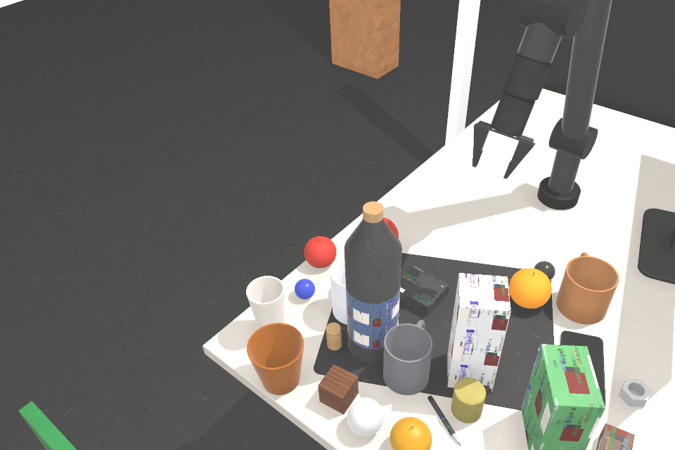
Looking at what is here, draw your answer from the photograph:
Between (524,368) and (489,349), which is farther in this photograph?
(524,368)

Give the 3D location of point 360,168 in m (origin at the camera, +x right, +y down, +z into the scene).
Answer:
(0.104, -0.259, 2.695)

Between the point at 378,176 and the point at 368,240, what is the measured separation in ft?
5.924

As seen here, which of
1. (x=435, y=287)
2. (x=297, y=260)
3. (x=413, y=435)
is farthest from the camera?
(x=297, y=260)

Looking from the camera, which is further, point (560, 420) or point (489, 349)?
point (489, 349)

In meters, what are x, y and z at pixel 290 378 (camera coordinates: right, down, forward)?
(-0.075, 0.247, 0.948)

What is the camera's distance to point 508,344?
1.036 meters

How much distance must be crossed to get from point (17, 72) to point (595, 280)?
3610mm

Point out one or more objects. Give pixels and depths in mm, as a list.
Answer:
- cup (264, 294): 1061 mm
- nut (637, 387): 953 mm

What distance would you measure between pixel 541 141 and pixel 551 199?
0.902 feet

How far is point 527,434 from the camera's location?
895mm

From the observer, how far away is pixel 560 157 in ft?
4.099

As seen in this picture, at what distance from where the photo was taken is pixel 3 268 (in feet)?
7.481

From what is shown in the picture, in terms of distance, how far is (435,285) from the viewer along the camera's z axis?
43.77 inches

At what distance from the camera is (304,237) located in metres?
2.355

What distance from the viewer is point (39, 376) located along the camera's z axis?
189.7 cm

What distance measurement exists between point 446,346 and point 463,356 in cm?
12.3

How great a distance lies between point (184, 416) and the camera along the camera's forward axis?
1.769 meters
